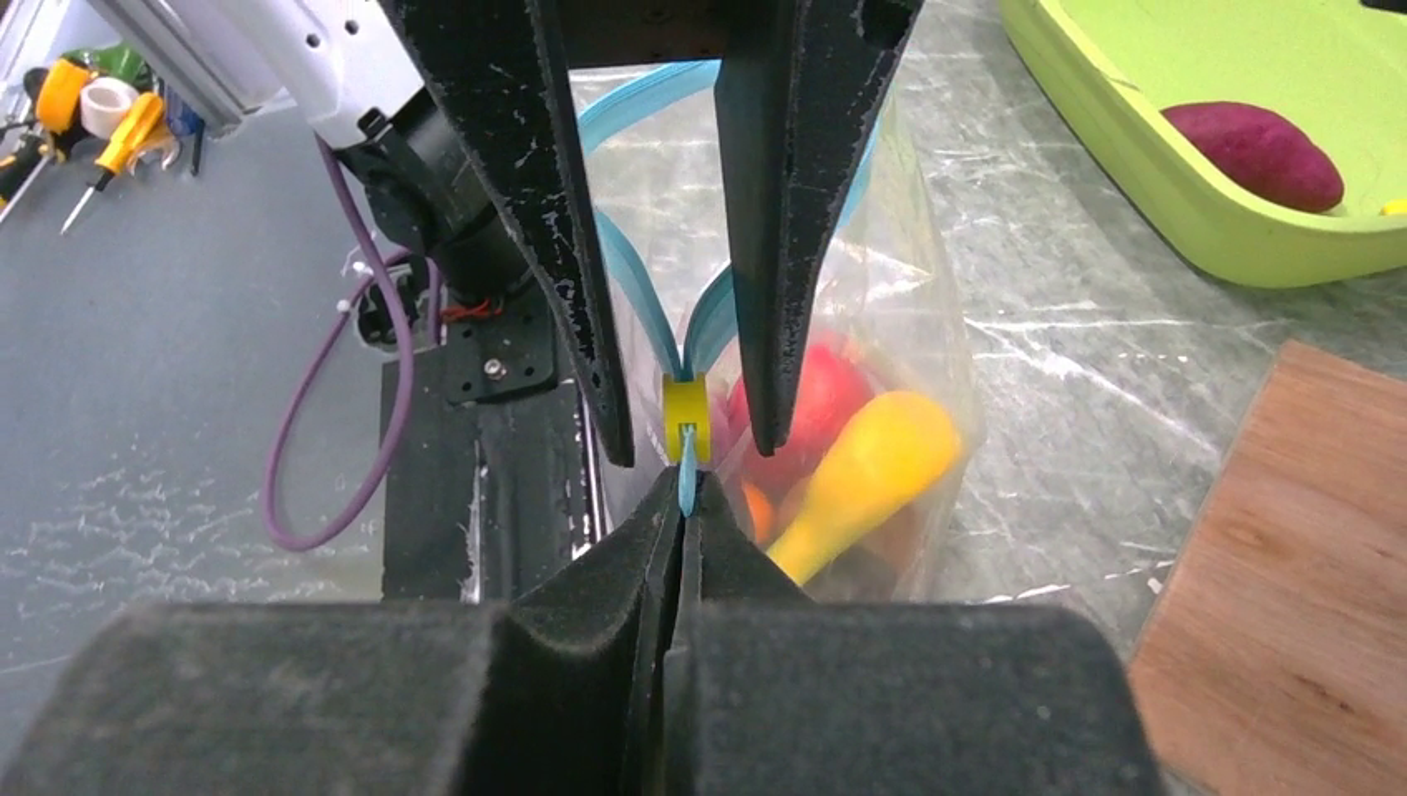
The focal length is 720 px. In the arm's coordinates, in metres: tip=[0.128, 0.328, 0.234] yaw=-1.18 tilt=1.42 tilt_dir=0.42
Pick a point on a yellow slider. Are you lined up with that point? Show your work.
Yellow slider: at (684, 418)
Going straight down, the gripper lands at: (784, 677)
Gap right in the picture ≈ 0.001 m
Gap up in the picture ≈ 0.008 m
Picture right, in the arm's axes = (cos(yaw), sin(yaw)) = (cos(-1.18), sin(-1.18)) = (0.381, -0.925)
Picture up, in the arm's axes = (-sin(yaw), cos(yaw)) = (0.925, 0.381)
Move = gap right × picture right + gap up × picture up = 0.001 × (0.381, -0.925) + 0.008 × (0.925, 0.381) = (0.008, 0.002) m
Goal = tip + move = (0.128, 0.328) + (0.008, 0.002) = (0.136, 0.330) m
Distance to move = √(0.008² + 0.002²) = 0.008 m
Lined up (within 0.02 m)? 0.008 < 0.02, so yes
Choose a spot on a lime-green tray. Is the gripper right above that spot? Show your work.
Lime-green tray: at (1162, 208)
Going straight down, the gripper lands at: (784, 677)
Gap right in the picture ≈ 0.223 m
Gap up in the picture ≈ 0.232 m
Picture right, in the arm's axes = (cos(yaw), sin(yaw)) = (cos(-1.18), sin(-1.18)) = (0.381, -0.925)
Picture up, in the arm's axes = (-sin(yaw), cos(yaw)) = (0.925, 0.381)
Move = gap right × picture right + gap up × picture up = 0.223 × (0.381, -0.925) + 0.232 × (0.925, 0.381) = (0.300, -0.118) m
Goal = tip + move = (0.128, 0.328) + (0.300, -0.118) = (0.428, 0.210) m
Distance to move = √(0.300² + (-0.118)²) = 0.322 m
Lined up (within 0.02 m)? 0.322 ≥ 0.02, so no
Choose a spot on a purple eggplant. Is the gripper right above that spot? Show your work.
Purple eggplant: at (1256, 153)
Going straight down, the gripper lands at: (784, 677)
Gap right in the picture ≈ 0.271 m
Gap up in the picture ≈ 0.249 m
Picture right, in the arm's axes = (cos(yaw), sin(yaw)) = (cos(-1.18), sin(-1.18)) = (0.381, -0.925)
Picture up, in the arm's axes = (-sin(yaw), cos(yaw)) = (0.925, 0.381)
Move = gap right × picture right + gap up × picture up = 0.271 × (0.381, -0.925) + 0.249 × (0.925, 0.381) = (0.334, -0.156) m
Goal = tip + move = (0.128, 0.328) + (0.334, -0.156) = (0.462, 0.172) m
Distance to move = √(0.334² + (-0.156)²) = 0.369 m
Lined up (within 0.02 m)? 0.369 ≥ 0.02, so no
